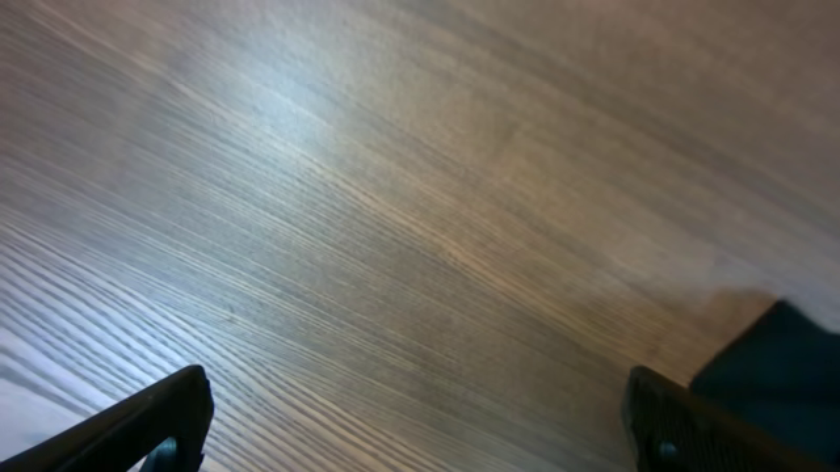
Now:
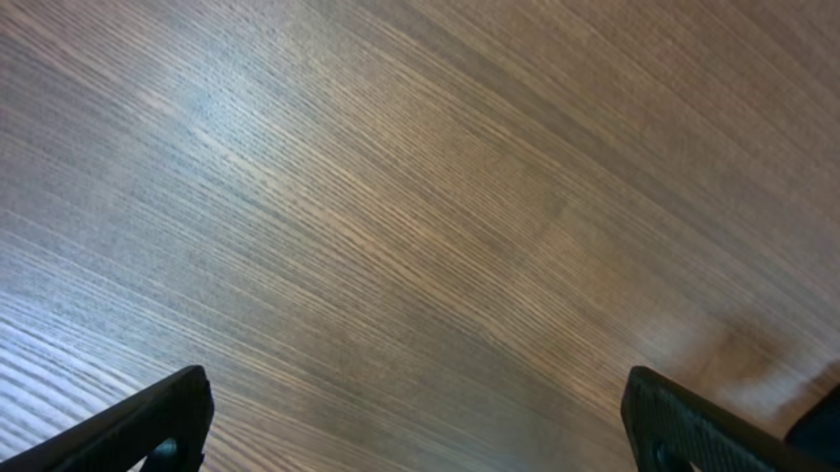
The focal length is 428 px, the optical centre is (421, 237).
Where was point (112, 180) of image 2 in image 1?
[116, 130]
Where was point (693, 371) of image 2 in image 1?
[677, 294]
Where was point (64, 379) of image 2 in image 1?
[91, 295]
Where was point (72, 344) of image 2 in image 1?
[95, 266]
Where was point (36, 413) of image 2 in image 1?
[72, 322]
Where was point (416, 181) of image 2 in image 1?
[368, 114]
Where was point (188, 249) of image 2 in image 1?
[177, 185]
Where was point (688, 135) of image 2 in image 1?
[648, 48]
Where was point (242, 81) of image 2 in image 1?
[211, 39]
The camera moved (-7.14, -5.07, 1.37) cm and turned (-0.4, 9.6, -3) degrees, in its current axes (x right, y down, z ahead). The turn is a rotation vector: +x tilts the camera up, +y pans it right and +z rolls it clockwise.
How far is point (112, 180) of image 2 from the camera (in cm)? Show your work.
In image 1: (116, 130)
Lens distortion: small
Without the rotation = (116, 130) rotated by (0.4, -9.6, 3) degrees = (-1, 90)
Disparity in x = -1 - 112 = -113 px
Pixels from centre = -1 - 421 = -422 px
Depth = (focal length · move right - pixels from centre · move ahead) / disparity = (428 · (-7.14) - (-422) · 1.37) / (-113) = (-3055.92 - (-578.14)) / (-113) = -2477.78 / (-113) = 21.9 cm
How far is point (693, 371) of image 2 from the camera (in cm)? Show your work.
In image 1: (677, 294)
Lens distortion: small
Without the rotation = (677, 294) rotated by (0.4, -9.6, 3) degrees = (585, 297)
Disparity in x = 585 - 693 = -108 px
Pixels from centre = 585 - 421 = 164 px
Depth = (focal length · move right - pixels from centre · move ahead) / disparity = (428 · (-7.14) - 164 · 1.37) / (-108) = (-3055.92 - 224.68) / (-108) = -3280.6 / (-108) = 30.4 cm
